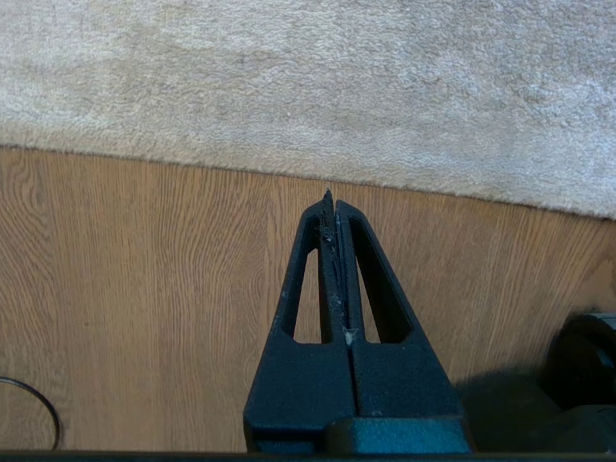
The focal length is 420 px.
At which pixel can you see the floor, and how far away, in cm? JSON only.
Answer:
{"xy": [77, 256], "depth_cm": 50.5}

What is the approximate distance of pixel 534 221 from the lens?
0.479m

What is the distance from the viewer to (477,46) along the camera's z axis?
1.311 feet

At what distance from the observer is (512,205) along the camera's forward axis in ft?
1.548

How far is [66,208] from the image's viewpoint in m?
0.481

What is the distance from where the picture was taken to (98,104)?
1.396ft

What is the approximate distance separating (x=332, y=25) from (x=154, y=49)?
173 mm

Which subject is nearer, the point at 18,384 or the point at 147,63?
the point at 147,63

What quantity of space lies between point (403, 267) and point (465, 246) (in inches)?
2.92

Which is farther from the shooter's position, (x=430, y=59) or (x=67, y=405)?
(x=67, y=405)

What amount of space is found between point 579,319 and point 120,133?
0.565 metres

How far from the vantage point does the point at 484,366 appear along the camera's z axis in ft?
1.832

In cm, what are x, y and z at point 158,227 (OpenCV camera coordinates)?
(-17.6, -0.4, 48.7)

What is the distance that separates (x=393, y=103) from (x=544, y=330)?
1.159 ft

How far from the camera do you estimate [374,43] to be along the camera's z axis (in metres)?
0.398

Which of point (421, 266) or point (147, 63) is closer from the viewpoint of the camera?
point (147, 63)

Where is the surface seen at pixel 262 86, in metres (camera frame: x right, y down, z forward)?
(-0.045, -0.143, 0.415)

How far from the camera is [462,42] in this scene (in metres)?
0.398
